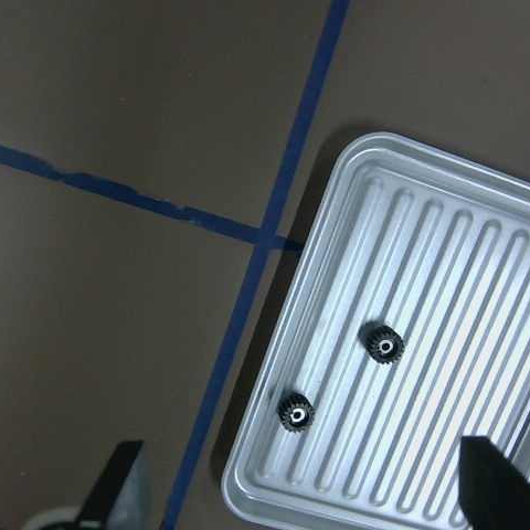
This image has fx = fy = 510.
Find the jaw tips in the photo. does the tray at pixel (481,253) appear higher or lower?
In the photo, the tray at pixel (481,253) appears higher than the jaw tips.
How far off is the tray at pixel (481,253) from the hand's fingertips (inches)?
Looks like 8.4 in.
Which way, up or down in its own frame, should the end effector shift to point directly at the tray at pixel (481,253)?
Move the gripper up.
